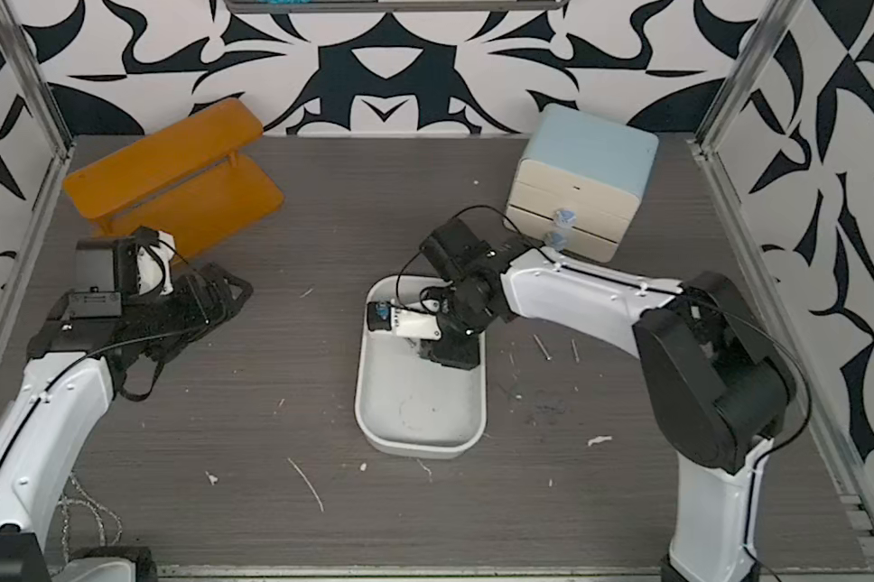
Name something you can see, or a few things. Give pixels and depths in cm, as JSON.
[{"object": "blue white drawer box", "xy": [579, 184], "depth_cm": 96.8}]
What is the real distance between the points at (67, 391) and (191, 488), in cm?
37.1
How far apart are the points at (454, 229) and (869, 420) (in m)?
0.624
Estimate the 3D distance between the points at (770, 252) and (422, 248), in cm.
66.1
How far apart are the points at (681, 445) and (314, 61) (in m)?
0.806
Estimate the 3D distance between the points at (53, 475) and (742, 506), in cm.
55.4
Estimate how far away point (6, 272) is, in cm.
109.8
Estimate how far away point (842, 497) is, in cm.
84.9
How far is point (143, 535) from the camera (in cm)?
81.3
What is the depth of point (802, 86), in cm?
102.6
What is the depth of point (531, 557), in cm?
79.8
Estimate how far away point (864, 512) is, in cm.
84.6
